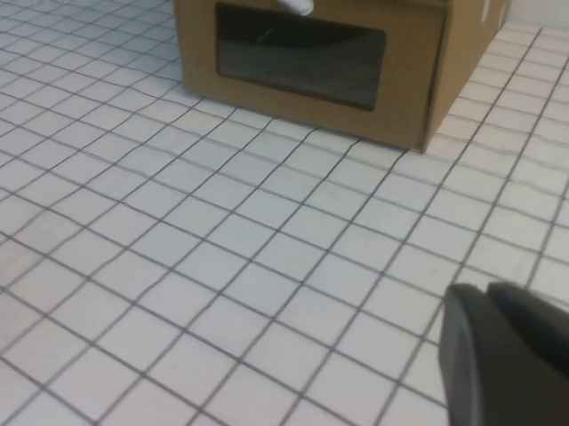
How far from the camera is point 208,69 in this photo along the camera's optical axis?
585mm

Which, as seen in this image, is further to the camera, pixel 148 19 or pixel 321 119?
pixel 148 19

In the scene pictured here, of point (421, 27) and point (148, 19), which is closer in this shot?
point (421, 27)

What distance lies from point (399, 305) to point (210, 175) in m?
0.222

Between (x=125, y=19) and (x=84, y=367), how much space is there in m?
0.614

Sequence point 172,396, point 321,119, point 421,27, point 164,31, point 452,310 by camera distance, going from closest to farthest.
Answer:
1. point 452,310
2. point 172,396
3. point 421,27
4. point 321,119
5. point 164,31

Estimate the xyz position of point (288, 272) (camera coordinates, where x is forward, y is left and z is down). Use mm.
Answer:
(415, -9, 41)

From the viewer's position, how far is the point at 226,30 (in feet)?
1.786

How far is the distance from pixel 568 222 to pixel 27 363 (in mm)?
424

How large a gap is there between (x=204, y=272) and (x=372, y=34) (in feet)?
0.827

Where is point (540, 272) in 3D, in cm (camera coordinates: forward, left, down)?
(40.4, -19.7, 4.1)

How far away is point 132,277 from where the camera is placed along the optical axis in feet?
1.367

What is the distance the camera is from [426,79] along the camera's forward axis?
0.468 meters

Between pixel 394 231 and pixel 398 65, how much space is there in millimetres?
149

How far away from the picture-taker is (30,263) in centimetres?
43.3

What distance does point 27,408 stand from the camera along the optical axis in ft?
1.101

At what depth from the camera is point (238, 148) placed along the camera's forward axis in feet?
1.779

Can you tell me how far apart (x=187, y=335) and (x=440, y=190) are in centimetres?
25.7

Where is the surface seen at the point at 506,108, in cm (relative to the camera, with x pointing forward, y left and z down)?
(57.5, -24.3, -11.7)

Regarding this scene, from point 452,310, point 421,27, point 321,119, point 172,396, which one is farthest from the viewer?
point 321,119

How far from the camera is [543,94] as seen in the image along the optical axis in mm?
593

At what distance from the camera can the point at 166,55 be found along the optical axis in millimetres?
713

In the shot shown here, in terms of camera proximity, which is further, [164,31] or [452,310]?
[164,31]
